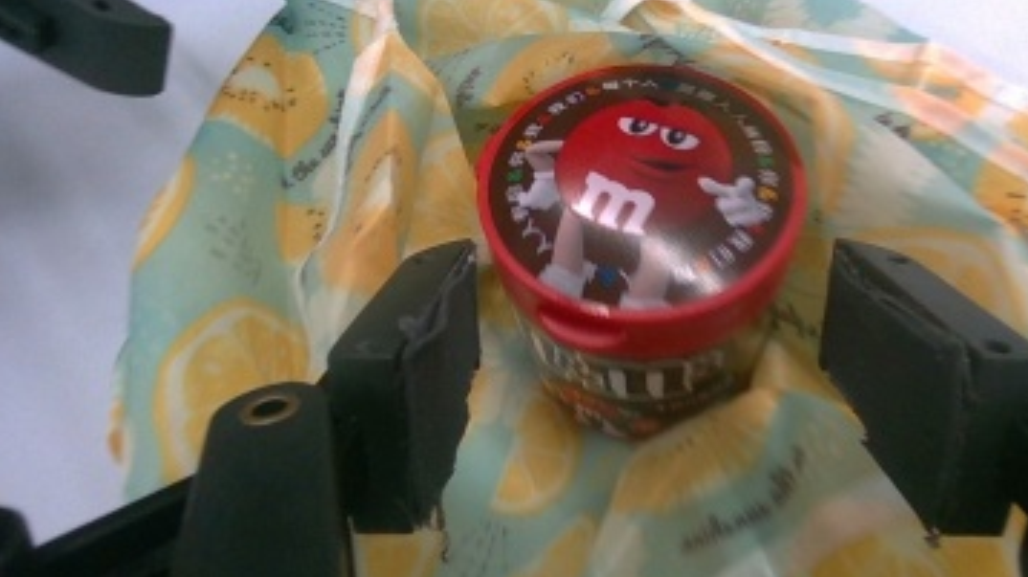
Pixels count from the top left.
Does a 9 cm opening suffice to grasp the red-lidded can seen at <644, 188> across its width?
Yes

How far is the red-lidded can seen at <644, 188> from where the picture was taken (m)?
0.117 m

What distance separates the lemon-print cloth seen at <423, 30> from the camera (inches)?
7.8 in

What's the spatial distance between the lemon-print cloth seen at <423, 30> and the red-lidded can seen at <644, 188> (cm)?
12.0 cm

